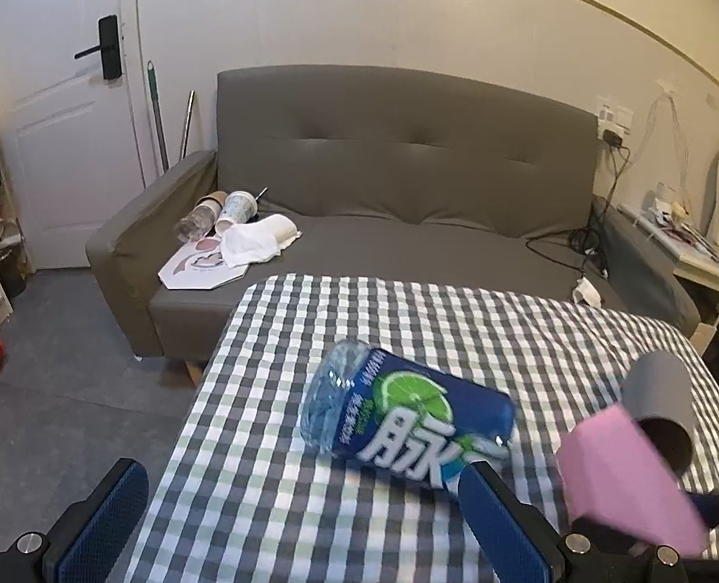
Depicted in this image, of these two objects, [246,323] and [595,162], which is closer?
[246,323]

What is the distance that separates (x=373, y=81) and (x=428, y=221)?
43.7 cm

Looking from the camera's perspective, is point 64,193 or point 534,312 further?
point 64,193

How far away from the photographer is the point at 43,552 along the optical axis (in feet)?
0.136

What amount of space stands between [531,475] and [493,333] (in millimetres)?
149

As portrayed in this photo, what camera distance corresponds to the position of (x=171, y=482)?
18.7 centimetres

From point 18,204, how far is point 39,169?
0.873 feet

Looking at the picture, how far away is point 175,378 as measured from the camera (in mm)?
931

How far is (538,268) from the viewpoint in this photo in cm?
92.5

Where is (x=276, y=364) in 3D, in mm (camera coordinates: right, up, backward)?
(-64, -56, -284)

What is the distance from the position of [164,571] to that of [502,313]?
0.357 m

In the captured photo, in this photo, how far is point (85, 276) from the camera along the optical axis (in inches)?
53.65

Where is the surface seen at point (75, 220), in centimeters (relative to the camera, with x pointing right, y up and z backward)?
(-117.9, 36.2, -126.9)

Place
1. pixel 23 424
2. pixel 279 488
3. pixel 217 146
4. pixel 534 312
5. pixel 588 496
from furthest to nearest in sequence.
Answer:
pixel 217 146 → pixel 23 424 → pixel 534 312 → pixel 279 488 → pixel 588 496

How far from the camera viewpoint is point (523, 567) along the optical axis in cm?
6.2

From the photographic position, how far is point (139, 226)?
0.718 meters

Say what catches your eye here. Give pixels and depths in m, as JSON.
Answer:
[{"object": "grey sofa", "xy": [378, 181], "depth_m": 1.052}, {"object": "blue bottle", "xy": [409, 421], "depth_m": 0.176}]

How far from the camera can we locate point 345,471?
21.0 cm
